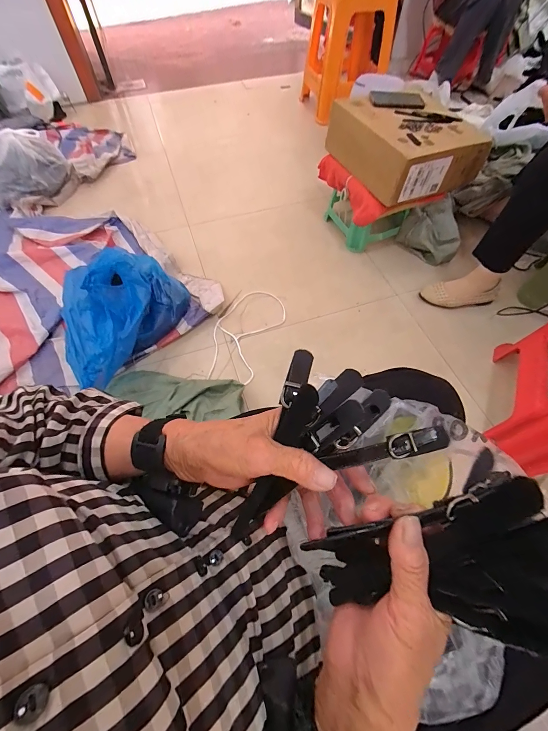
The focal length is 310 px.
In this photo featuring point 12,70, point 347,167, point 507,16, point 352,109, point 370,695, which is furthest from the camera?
point 12,70

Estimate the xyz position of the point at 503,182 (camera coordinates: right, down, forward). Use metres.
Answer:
(0.820, -0.653, 1.095)

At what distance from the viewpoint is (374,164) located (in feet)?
3.011

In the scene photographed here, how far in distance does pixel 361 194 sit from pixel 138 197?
104.2cm

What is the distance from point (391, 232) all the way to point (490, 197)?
389mm

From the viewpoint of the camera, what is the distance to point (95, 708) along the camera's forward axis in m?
0.128

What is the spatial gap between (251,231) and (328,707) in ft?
3.991

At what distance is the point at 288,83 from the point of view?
203.7 cm

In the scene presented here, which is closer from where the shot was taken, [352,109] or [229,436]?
[229,436]

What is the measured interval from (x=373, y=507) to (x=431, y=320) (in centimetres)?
96.6

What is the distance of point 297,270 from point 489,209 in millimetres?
760

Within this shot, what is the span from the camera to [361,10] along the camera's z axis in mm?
1433

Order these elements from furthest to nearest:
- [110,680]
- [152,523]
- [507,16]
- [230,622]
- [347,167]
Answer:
[507,16], [347,167], [152,523], [230,622], [110,680]

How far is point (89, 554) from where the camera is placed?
16.0 cm

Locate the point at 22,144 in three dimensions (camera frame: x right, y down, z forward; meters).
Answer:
(-1.008, -0.886, 1.228)

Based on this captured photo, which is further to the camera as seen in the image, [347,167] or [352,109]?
[347,167]

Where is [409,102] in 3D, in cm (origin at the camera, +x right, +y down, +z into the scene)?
(42.3, -82.2, 95.9)

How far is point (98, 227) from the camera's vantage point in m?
1.241

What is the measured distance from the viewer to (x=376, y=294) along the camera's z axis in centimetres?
104.2

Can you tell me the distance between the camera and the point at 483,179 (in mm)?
1129

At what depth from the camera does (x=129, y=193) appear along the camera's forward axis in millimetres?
1429

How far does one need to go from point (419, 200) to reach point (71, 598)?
1.191 metres

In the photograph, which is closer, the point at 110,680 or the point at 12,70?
the point at 110,680
